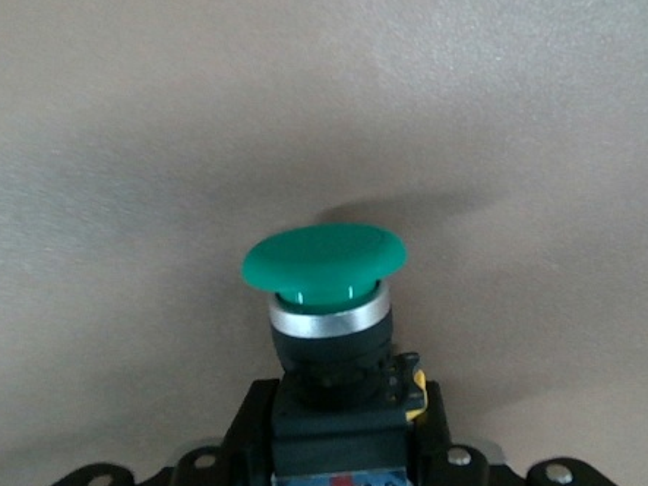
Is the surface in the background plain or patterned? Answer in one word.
Plain
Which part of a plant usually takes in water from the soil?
The roots
Pixel (127, 412) is further than pixel (303, 398) by how much? Give it in centimeters.
Approximately 3.8 centimetres.
What's the z-distance of the green-capped button seen at (324, 268) from the camera? Give it in centimeters.
It's roughly 13.4 centimetres from the lens.
How far apart are pixel (303, 398) and pixel (400, 215) in real space, point to point? Give it in centimeters.
Roughly 5.4 centimetres in a straight line.
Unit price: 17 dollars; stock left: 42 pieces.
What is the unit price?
17 dollars
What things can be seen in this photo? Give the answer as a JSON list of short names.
["green mushroom-head push button", "black gripper"]
What's the straight distance from pixel (464, 142) over to the green-capped button seen at (324, 268)? Give it in centimeters.
Best guess: 5.2 centimetres.
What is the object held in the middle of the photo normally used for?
It is pressed by hand to start or control a machine or electrical circuit.
